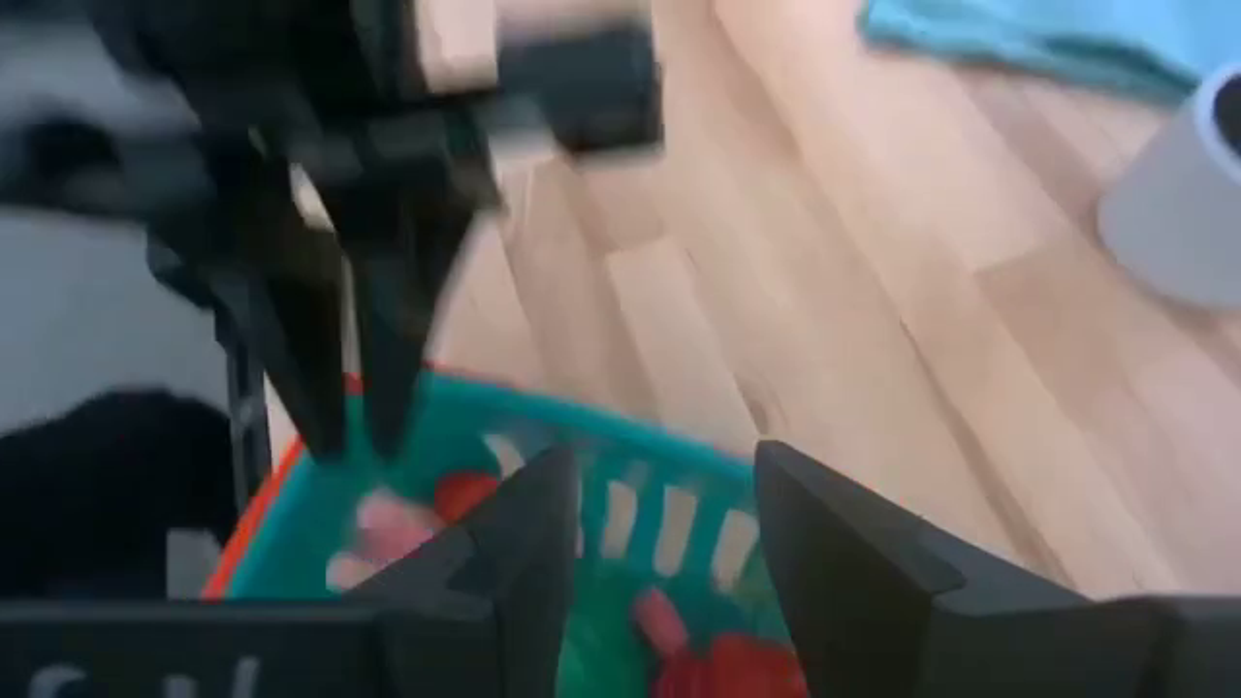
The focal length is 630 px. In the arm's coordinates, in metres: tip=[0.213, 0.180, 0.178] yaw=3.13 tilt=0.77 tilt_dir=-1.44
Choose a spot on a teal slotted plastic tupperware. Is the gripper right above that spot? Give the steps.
Teal slotted plastic tupperware: pixel (666, 487)
Where the gripper would land: (695, 551)
Error right in the image ≈ -0.009 m
Error up in the image ≈ 0.019 m
Image right, in the arm's axes = (cos(yaw), sin(yaw)) = (cos(3.13), sin(3.13)) = (-1.000, 0.012)
Image up, in the arm's axes = (-sin(yaw), cos(yaw)) = (-0.012, -1.000)
Move = error right × image right + error up × image up = -0.009 × (-1.000, 0.012) + 0.019 × (-0.012, -1.000) = (0.009, -0.019) m
Target = tip + move = (0.213, 0.180) + (0.009, -0.019) = (0.222, 0.161) m
Length of the move = √(0.009² + (-0.019)²) = 0.021 m
Lined up (within 0.02 m)? 0.021 ≥ 0.02, so no
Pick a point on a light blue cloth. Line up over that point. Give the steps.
Light blue cloth: pixel (1139, 47)
Where the gripper would land: (695, 551)
Error right in the image ≈ 0.267 m
Error up in the image ≈ 0.278 m
Image right, in the arm's axes = (cos(yaw), sin(yaw)) = (cos(3.13), sin(3.13)) = (-1.000, 0.012)
Image up, in the arm's axes = (-sin(yaw), cos(yaw)) = (-0.012, -1.000)
Move = error right × image right + error up × image up = 0.267 × (-1.000, 0.012) + 0.278 × (-0.012, -1.000) = (-0.270, -0.275) m
Target = tip + move = (0.213, 0.180) + (-0.270, -0.275) = (-0.057, -0.095) m
Length of the move = √((-0.270)² + (-0.275)²) = 0.385 m
Lined up already (within 0.02 m)? 0.385 ≥ 0.02, so no
